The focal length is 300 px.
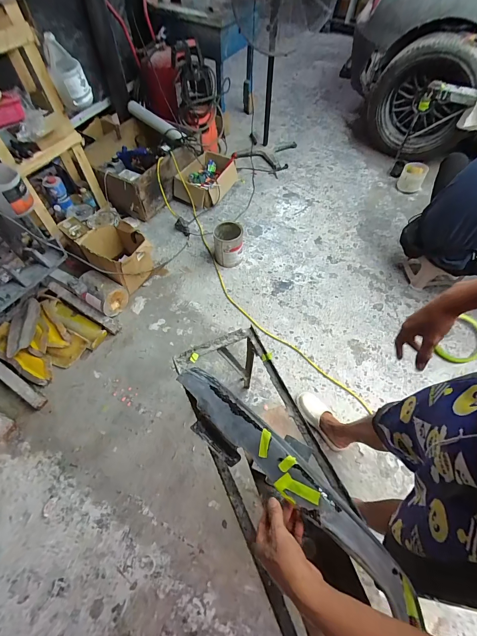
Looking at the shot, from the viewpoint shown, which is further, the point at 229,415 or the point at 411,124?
the point at 411,124

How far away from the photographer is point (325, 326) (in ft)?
5.072

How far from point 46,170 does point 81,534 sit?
2.203 metres

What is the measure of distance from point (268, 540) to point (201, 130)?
2431 mm

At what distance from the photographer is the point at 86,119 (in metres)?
2.078

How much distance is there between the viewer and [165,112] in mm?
2198

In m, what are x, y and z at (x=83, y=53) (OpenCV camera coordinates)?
(-1.078, -1.838, 2.087)

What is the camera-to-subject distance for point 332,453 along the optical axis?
4.029ft

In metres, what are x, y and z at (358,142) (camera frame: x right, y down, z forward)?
(0.871, -1.282, 2.189)

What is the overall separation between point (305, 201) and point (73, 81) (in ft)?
4.693

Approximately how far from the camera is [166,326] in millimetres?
1574

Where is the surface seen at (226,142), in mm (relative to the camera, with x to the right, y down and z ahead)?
(-102, -1475, 2518)

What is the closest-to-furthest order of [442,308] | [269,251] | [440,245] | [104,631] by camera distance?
[442,308] → [104,631] → [440,245] → [269,251]

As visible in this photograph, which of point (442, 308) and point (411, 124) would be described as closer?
point (442, 308)

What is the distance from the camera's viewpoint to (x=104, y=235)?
5.527ft

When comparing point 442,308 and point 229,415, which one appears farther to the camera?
point 229,415

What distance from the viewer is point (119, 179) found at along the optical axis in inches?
71.25

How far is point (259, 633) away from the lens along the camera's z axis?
3.145ft

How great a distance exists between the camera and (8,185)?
4.007 ft

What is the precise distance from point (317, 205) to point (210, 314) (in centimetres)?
107.7

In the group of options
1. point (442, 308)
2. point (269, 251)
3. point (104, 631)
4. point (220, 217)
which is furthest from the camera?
point (220, 217)

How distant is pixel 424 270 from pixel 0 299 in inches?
78.92

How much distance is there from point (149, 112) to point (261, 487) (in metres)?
2.463
